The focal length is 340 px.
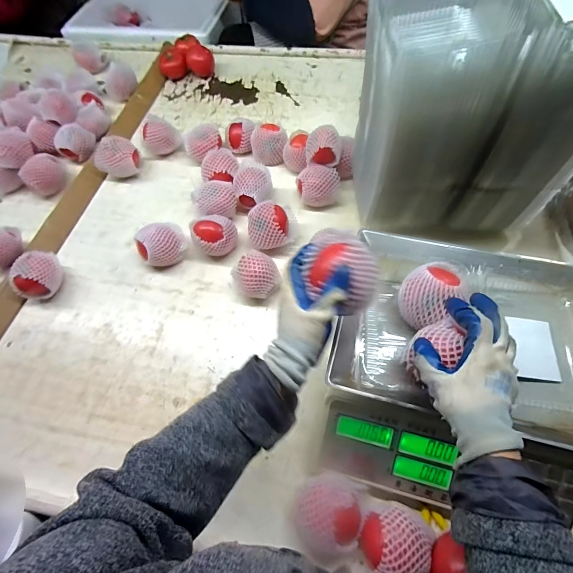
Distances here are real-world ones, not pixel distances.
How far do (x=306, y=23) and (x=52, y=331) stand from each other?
103.6 cm

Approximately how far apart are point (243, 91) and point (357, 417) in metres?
0.888

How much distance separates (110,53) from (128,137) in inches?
13.10

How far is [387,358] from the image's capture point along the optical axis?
46.2cm

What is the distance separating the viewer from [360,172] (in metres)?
0.631

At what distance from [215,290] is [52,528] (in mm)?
448

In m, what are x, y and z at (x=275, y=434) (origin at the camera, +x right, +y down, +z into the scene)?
(-0.012, 0.158, 0.364)

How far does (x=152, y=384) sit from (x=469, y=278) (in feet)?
1.705

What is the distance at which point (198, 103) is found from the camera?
0.936m

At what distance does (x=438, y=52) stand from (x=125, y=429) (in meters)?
0.682

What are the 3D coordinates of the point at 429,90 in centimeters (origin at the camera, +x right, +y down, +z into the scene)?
(17.1, -23.5, 41.4)

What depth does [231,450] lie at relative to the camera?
1.104 feet

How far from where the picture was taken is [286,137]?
29.84 inches

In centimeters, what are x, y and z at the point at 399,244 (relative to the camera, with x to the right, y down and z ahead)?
(17.8, -6.5, 53.7)

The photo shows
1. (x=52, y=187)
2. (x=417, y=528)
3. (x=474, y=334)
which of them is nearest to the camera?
(x=474, y=334)

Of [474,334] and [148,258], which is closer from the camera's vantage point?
[474,334]

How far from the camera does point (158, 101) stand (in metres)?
0.946

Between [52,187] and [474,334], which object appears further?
[52,187]

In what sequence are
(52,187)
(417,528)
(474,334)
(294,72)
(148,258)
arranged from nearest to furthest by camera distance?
(474,334), (417,528), (148,258), (52,187), (294,72)

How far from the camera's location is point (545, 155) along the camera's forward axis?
19.91 inches

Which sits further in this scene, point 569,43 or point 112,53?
point 112,53

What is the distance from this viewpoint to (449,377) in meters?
0.339

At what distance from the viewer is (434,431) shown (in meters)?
0.440
